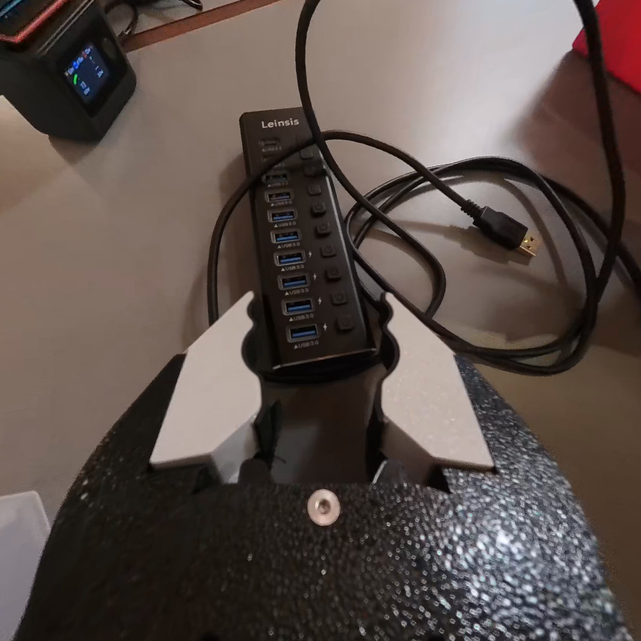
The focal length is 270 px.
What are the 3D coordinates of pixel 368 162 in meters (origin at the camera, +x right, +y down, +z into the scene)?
(0.035, -0.114, 0.194)

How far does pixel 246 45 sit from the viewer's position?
0.232m

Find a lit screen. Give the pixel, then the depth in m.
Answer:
(83, 74), 0.168 m

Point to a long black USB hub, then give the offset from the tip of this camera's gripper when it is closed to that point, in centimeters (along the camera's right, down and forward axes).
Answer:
[301, 242], offset (-1.0, -2.6, -0.9)

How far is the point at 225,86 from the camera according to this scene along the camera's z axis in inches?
8.46

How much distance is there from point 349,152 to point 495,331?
0.516 feet

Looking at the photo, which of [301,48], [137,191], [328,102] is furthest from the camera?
[328,102]

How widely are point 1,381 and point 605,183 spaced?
396mm

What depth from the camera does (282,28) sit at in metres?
0.243

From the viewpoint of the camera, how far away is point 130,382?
5.48 inches

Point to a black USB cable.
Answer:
(399, 180)

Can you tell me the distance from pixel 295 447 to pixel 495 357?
11.8 cm

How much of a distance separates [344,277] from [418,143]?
0.143 m

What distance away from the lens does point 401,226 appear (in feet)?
0.581

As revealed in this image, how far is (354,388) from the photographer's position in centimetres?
14.2

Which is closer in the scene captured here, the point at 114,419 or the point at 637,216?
the point at 114,419

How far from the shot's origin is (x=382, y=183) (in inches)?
7.42

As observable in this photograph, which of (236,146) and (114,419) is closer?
(114,419)

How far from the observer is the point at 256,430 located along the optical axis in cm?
7.1

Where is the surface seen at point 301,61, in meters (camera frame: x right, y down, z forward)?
(-0.010, -0.135, 0.140)
